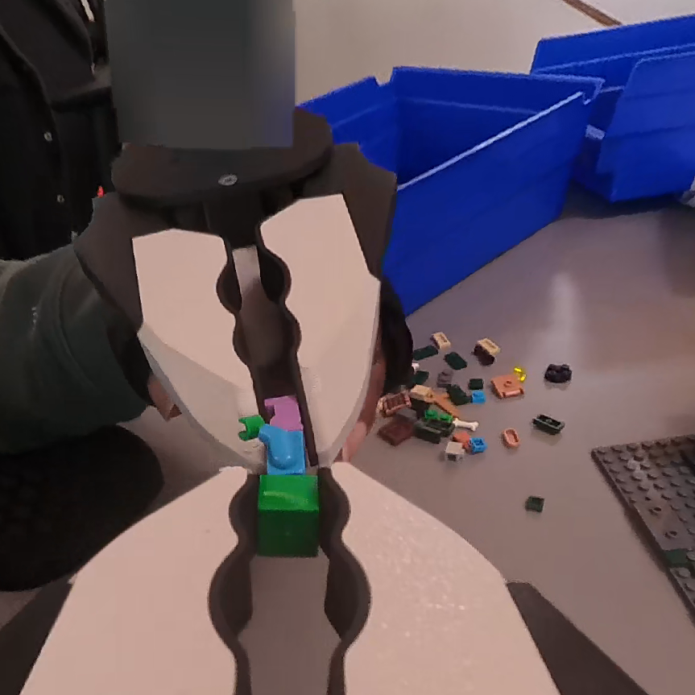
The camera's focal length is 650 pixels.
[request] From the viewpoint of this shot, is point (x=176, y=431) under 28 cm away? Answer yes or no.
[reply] no
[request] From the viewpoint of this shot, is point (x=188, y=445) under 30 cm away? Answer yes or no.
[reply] no
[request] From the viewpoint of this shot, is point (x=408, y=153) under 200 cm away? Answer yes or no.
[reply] yes
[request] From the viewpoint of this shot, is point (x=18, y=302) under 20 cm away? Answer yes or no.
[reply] no
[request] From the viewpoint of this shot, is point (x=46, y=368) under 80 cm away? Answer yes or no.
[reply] yes
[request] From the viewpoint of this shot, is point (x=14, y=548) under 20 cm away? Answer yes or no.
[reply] no
